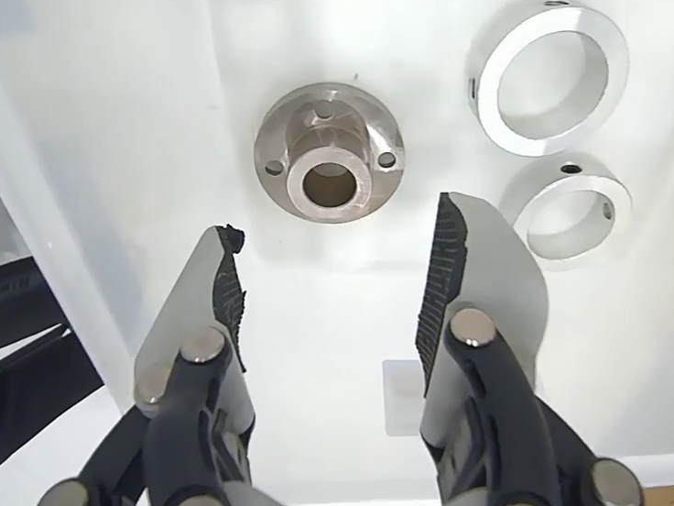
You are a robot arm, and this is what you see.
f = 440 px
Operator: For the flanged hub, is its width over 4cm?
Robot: Yes.
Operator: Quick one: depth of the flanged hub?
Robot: ~14.9cm.
